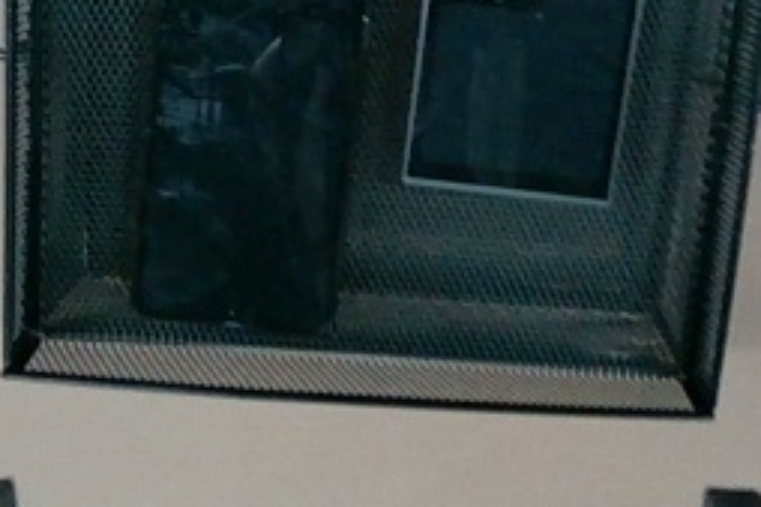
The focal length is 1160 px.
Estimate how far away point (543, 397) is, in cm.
40.6
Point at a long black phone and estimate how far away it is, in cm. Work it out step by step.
Location: (253, 100)
Endpoints: (154, 91), (351, 114)
Apparent span = sqrt((351 - 154)^2 + (114 - 91)^2) = 198 px
Real span ≈ 6.7 cm
Distance = focal length * real span / apparent span = 1160 * 6.7 / 198 = 39.3 cm
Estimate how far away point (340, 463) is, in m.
0.57
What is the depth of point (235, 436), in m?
0.56
